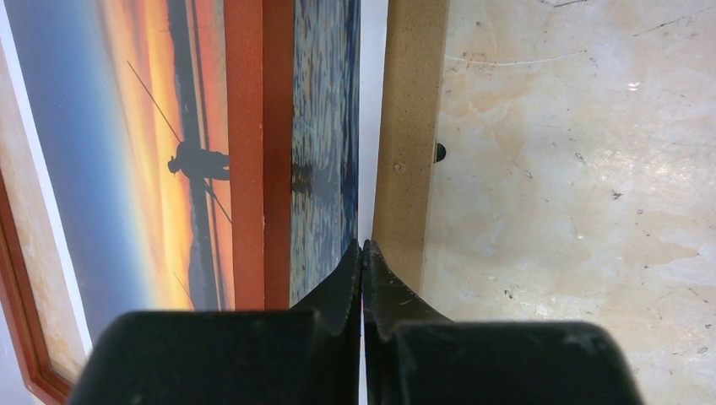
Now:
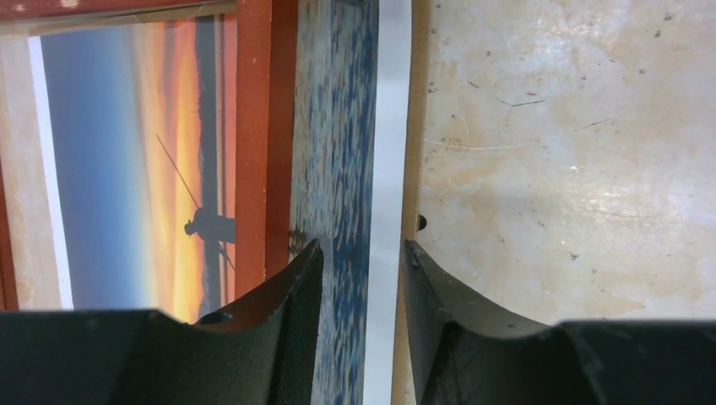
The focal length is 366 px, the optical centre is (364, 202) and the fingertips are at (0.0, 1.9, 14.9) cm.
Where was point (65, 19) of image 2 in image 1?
out of view
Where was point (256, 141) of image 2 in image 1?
[249, 66]
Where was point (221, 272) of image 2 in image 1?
[209, 212]
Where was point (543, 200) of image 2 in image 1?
[584, 127]
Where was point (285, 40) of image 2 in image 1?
out of view
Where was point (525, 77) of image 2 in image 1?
out of view
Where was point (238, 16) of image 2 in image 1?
out of view
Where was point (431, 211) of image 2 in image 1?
[447, 142]
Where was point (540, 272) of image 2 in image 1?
[573, 214]
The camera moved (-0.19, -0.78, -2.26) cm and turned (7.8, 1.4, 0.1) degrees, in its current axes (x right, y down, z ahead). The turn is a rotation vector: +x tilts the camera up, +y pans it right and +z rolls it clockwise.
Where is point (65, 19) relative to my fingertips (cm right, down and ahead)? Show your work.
Same point in image 1: out of view, so can't triangulate
Depth ~ 23.9 cm
Right of the camera ~ -19.8 cm
Down from the camera ~ -12.1 cm
Offset = (right, down, depth) - fingertips = (-19.8, -12.1, 23.9) - (0.0, 1.9, 14.9) = (-19.8, -14.0, 9.0) cm
Between the fingers? no
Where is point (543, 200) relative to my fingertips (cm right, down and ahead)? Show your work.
Same point in image 1: (584, 127)
Lens distortion: small
Without the rotation = (584, 127) rotated by (-7.8, -1.4, -0.1) degrees = (568, 178)
Disparity in x = 568 - 543 = 25 px
Pixels from centre = 568 - 364 = 204 px
Depth = (focal length * move right - pixels from centre * move ahead) / disparity = (366 * (-0.19) - 204 * (-2.26)) / 25 = (-69.54 - (-461.04)) / 25 = 391.5 / 25 = 15.7 cm
Right of the camera = (x - centre x) * depth / focal length = (543 - 364) * 15.7 / 366 = 7.7 cm
Down from the camera = (y - centre y) * depth / focal length = (200 - 202) * 15.7 / 366 = -0.1 cm
Offset = (right, down, depth) - fingertips = (7.7, -0.1, 15.7) - (0.0, 1.9, 14.9) = (7.7, -2.0, 0.8) cm
Between the fingers? no
